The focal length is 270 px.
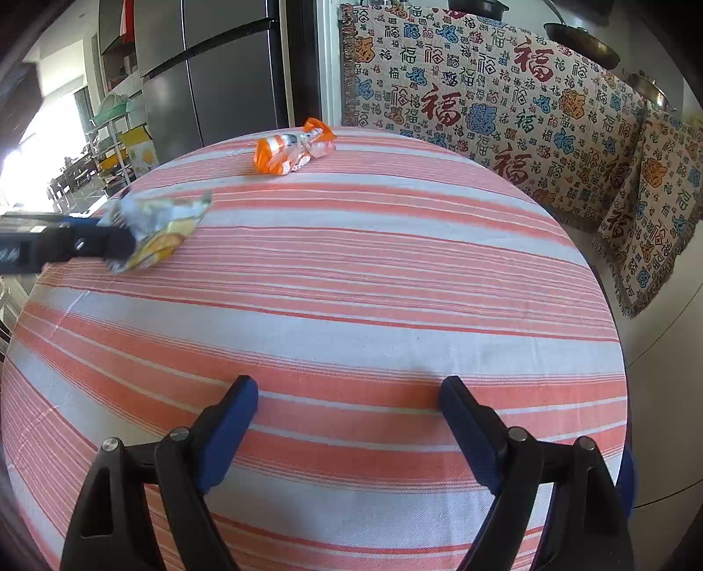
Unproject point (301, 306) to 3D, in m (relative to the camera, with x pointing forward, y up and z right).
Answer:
(0.145, -0.002, -0.025)

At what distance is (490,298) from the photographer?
0.147 meters

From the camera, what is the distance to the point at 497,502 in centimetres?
4.4

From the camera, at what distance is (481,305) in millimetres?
144

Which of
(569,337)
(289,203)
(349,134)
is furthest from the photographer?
(349,134)

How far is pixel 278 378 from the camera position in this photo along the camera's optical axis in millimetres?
118

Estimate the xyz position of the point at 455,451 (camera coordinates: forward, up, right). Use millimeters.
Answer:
(94, -62, 46)

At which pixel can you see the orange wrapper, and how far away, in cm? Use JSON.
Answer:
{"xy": [290, 152], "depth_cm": 23.2}

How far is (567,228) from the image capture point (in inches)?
25.65

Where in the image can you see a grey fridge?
[220,66]

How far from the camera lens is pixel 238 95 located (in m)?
0.663

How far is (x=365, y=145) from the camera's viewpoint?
0.319 m

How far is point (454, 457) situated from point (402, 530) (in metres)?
0.038

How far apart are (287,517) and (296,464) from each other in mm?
24

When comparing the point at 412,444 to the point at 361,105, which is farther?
the point at 361,105

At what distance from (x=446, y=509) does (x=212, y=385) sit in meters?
0.118

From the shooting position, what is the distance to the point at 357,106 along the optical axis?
0.641m

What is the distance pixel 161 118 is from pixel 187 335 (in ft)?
4.435

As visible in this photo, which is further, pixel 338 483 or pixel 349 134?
pixel 349 134
